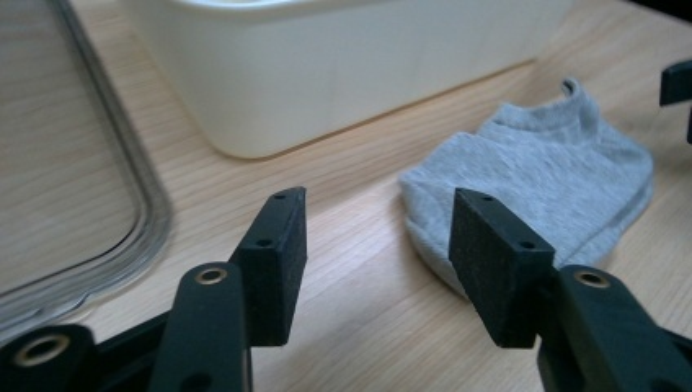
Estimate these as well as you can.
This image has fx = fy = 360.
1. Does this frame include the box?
Yes.
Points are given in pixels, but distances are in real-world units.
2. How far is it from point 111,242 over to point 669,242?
Approximately 0.253 metres.
